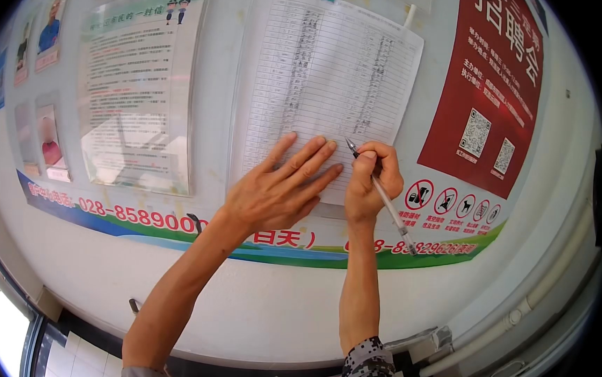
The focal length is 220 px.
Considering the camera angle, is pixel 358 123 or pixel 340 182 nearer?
pixel 358 123

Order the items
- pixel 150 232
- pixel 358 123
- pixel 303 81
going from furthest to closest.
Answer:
pixel 150 232, pixel 358 123, pixel 303 81

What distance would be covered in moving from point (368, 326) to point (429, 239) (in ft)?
0.791

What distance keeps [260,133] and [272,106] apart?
0.122 feet

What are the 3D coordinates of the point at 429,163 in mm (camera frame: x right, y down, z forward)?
(212, -43, 305)

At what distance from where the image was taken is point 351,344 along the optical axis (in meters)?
0.290

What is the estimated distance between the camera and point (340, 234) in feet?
1.201

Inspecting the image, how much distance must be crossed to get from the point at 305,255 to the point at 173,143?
293 millimetres

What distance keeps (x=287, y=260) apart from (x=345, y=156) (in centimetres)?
22.3

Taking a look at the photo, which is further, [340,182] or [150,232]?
[150,232]

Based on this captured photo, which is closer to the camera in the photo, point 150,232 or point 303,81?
point 303,81

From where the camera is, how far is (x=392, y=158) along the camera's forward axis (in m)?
0.224

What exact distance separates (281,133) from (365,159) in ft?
0.335

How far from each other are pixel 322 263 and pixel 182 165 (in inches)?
12.43

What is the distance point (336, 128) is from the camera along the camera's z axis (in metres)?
0.257

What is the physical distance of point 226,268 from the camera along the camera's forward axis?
401 mm

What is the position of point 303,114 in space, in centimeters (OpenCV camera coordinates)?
(0.4, -8.6, 24.2)

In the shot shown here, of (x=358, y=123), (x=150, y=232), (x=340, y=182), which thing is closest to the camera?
(x=358, y=123)

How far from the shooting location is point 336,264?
424mm

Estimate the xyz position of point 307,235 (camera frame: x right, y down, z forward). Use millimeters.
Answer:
(12, 80, 359)

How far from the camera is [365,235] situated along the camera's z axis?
28.4 centimetres

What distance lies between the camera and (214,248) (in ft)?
0.804

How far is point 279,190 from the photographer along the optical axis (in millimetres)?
259
